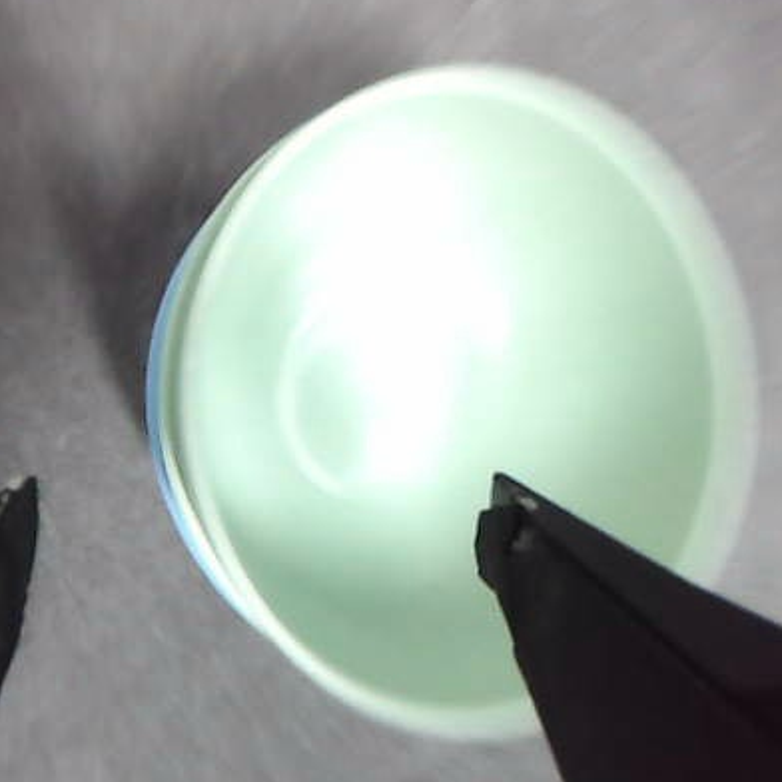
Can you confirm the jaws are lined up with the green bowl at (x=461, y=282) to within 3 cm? Nope
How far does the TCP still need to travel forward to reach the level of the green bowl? About 14.1 cm
